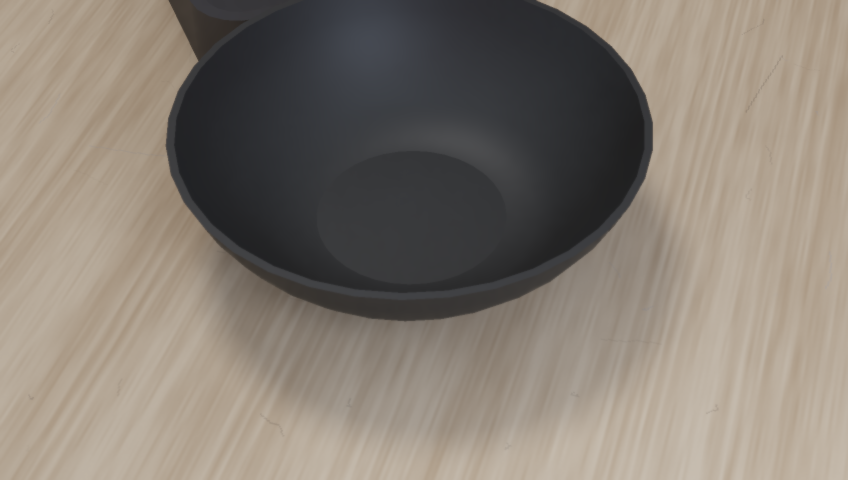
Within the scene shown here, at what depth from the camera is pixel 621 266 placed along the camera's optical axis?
1.775 ft

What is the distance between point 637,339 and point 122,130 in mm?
231

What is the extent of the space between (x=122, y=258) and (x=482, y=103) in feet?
0.511

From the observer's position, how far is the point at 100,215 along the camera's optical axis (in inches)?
22.15

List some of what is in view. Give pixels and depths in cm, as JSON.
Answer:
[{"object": "bowl", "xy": [409, 150], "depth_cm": 58.1}]

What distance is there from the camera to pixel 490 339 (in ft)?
1.695

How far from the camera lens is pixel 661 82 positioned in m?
0.616

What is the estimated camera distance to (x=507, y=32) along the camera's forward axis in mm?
579

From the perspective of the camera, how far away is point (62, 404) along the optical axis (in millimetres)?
498

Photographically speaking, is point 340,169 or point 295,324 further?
point 340,169

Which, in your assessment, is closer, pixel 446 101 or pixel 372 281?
pixel 372 281

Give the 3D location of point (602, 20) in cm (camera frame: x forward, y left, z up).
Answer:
(64.7, -8.0, 9.8)

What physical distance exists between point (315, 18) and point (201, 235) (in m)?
0.099

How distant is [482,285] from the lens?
0.465 m

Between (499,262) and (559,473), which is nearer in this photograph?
(559,473)

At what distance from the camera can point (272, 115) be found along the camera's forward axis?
570 millimetres

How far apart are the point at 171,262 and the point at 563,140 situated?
0.157m

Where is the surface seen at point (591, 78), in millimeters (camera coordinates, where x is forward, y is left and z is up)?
(557, -64, 62)
